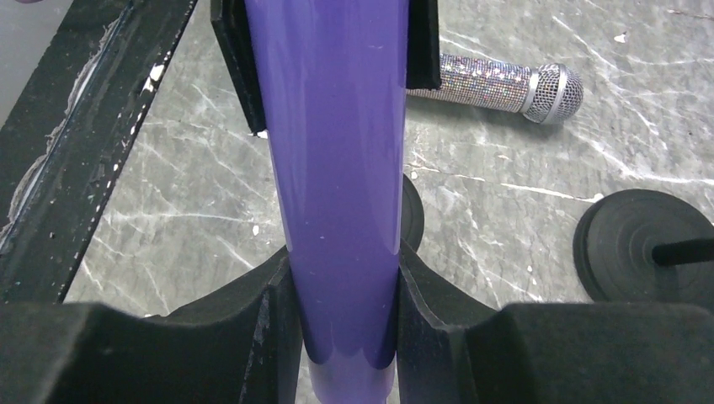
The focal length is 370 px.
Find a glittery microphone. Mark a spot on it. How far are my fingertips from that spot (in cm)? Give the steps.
Where the fingertips would meet: at (349, 246), depth ≈ 14.9 cm
Glittery microphone: at (539, 93), depth ≈ 29.6 cm
Forward = object depth - fingertip depth = 29.6 - 14.9 = 14.7 cm
Right of the fingertips ≈ 14.9 cm
Down from the fingertips ≈ -10.6 cm
Total distance = √(forward² + right² + down²) = √(14.7² + 14.9² + (-10.6)²) = 23.5 cm
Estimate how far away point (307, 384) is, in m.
0.271
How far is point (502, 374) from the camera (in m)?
0.037
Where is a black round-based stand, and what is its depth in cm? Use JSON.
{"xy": [643, 241], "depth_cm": 28.3}
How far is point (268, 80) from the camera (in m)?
0.078
